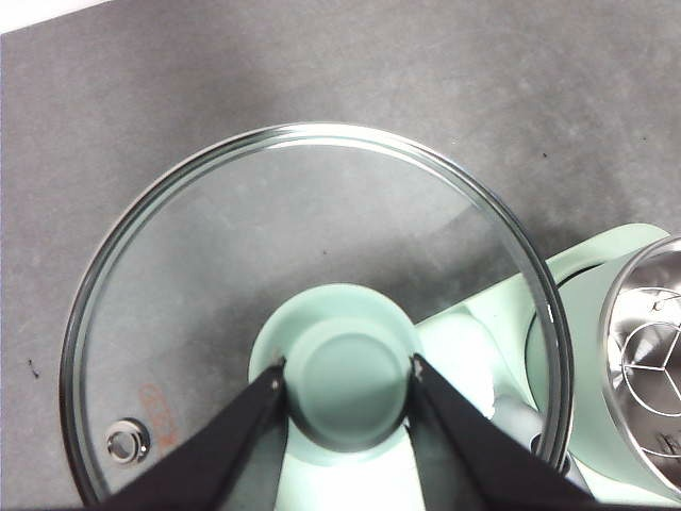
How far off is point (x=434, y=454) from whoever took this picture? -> 9.2 centimeters
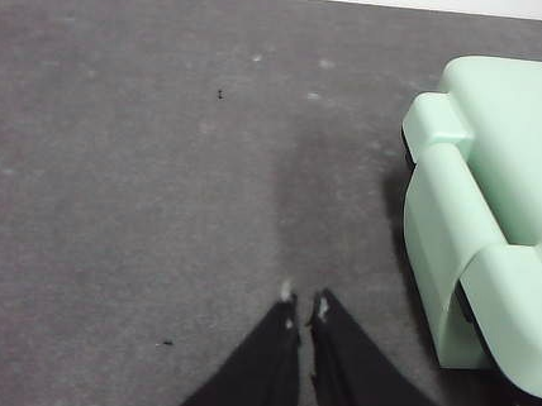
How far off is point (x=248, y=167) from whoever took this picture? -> 37.3 centimeters
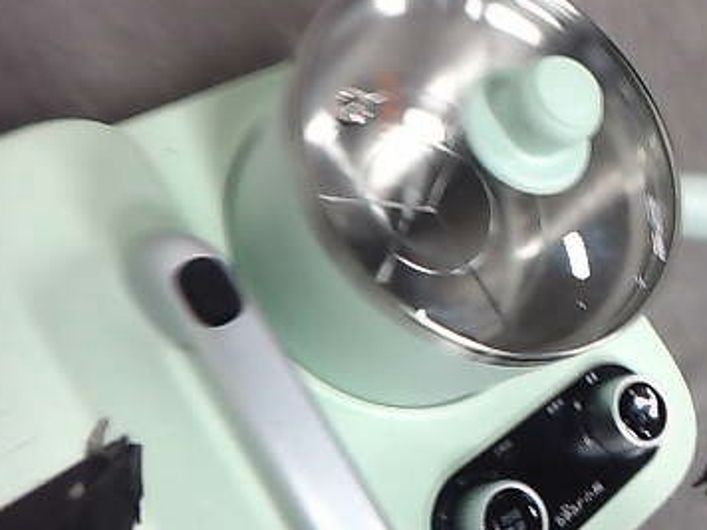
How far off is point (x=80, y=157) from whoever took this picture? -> 32.3 centimeters
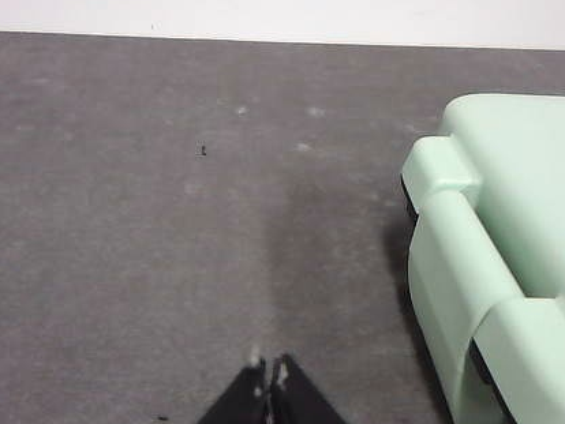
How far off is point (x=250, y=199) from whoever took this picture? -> 40.2 centimeters
